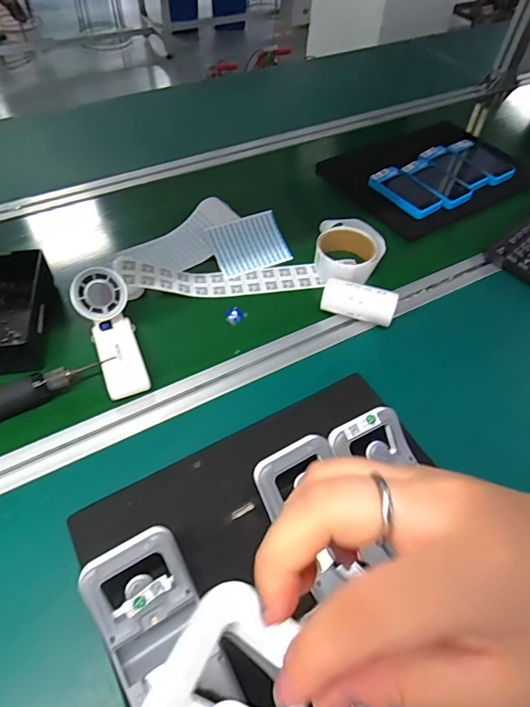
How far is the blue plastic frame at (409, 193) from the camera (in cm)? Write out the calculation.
Edge pixels: (376, 172), (432, 213)
True size ≈ 11.7 cm
Apparent size = √((432 - 376)² + (213 - 172)²) = 69 px
Focal length ≈ 450 px
Depth = focal length · true size / apparent size = 450 · 11.7 / 69 = 76.3 cm
